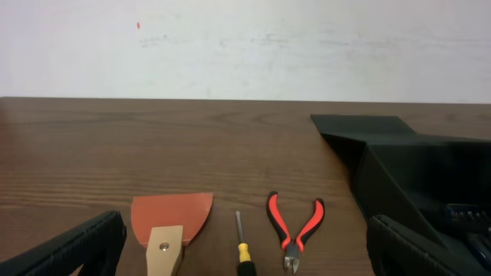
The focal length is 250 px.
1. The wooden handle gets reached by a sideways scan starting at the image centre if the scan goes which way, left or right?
left
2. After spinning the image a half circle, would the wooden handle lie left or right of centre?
right
